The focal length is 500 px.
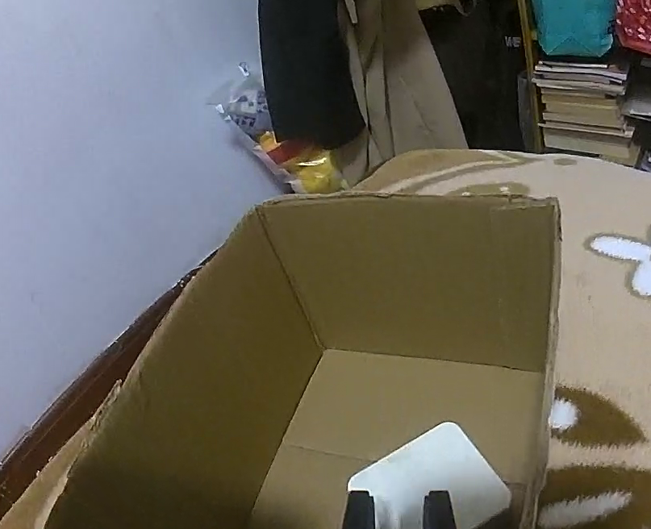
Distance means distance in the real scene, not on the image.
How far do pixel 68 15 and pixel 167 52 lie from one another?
247mm

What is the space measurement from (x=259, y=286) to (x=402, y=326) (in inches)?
3.10

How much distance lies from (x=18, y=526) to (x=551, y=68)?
1075 millimetres

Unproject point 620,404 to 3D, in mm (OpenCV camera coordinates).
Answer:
(147, 65, 210)

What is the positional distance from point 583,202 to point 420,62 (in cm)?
71.0

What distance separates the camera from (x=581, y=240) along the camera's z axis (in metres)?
0.32

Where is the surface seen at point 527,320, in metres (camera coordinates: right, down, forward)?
(0.095, 0.024, 0.221)

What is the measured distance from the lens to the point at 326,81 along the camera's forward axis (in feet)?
3.19

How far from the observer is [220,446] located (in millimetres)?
213

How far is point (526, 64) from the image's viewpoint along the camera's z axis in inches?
36.68

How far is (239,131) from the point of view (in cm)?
118.2

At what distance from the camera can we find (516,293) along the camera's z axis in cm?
21.3

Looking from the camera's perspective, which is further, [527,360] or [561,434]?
[527,360]

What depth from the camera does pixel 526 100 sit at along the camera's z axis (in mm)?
985

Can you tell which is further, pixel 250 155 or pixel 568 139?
pixel 250 155

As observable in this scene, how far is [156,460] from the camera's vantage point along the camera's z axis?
177mm

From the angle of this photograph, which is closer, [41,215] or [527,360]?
[527,360]

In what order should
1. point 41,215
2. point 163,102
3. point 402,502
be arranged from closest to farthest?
1. point 402,502
2. point 41,215
3. point 163,102

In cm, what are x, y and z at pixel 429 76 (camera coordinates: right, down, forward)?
(20.1, -40.5, 98.4)

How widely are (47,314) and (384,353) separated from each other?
0.92 m

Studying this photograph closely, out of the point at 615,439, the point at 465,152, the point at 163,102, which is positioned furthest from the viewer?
the point at 163,102

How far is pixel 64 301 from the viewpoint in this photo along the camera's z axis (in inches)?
38.42

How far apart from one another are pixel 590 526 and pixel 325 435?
5.61 inches
